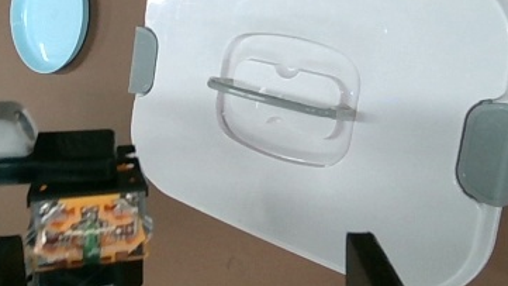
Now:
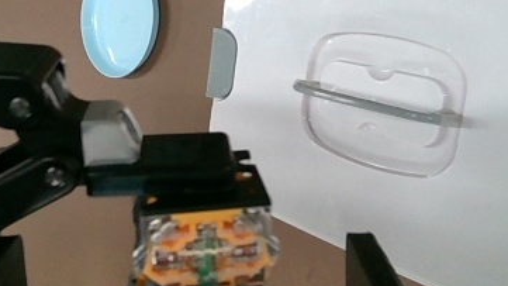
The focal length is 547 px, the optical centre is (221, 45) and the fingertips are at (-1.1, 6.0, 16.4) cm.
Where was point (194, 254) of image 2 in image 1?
[79, 233]
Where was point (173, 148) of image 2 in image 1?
[64, 143]
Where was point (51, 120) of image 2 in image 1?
out of view
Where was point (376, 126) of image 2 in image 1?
[282, 120]
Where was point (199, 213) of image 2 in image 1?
[83, 198]
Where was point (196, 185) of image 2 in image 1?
[82, 174]
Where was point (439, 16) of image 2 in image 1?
[338, 19]
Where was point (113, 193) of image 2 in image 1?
[8, 182]
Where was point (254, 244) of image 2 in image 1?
[131, 224]
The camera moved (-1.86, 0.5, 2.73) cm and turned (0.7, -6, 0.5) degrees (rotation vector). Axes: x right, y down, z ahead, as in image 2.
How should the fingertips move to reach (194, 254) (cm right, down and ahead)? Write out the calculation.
Match in image 1: (79, 233)
Lens distortion: small
With the camera's turn undone = (79, 233) rotated by (-0.7, 6, -0.5) degrees = (140, 237)
Shift in x = 140 - 194 = -54 px
Pixels from centre = 140 - 221 = -81 px
Depth = (focal length * move right - pixels from centre * move ahead) / shift = (547 * (-1.86) - (-81) * 2.73) / (-54) = (-1017.42 - (-221.13)) / (-54) = -796.29 / (-54) = 14.7 cm
Right of the camera = (x - centre x) * depth / focal length = (194 - 221) * 14.7 / 547 = -0.7 cm
Down from the camera = (y - centre y) * depth / focal length = (254 - 45) * 14.7 / 547 = 5.6 cm
From the fingertips = (right, down, depth) - fingertips = (-0.7, 5.6, 14.7) - (-1.1, 6.0, 16.4) = (0.4, -0.4, -1.7) cm
Is that point where the fingertips would close? yes
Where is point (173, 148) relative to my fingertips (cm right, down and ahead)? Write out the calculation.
Match in image 1: (64, 143)
Lens distortion: small
With the camera's turn undone = (64, 143) rotated by (-0.7, 6, -0.5) degrees = (125, 149)
Shift in x = 125 - 173 = -48 px
Pixels from centre = 125 - 221 = -96 px
Depth = (focal length * move right - pixels from centre * move ahead) / shift = (547 * (-1.86) - (-96) * 2.73) / (-48) = (-1017.42 - (-262.08)) / (-48) = -755.34 / (-48) = 15.7 cm
Right of the camera = (x - centre x) * depth / focal length = (173 - 221) * 15.7 / 547 = -1.4 cm
Down from the camera = (y - centre y) * depth / focal length = (148 - 45) * 15.7 / 547 = 3.0 cm
From the fingertips = (right, down, depth) - fingertips = (-1.4, 3.0, 15.7) - (-1.1, 6.0, 16.4) = (-0.3, -3.0, -0.7) cm
Is that point where the fingertips would close? no
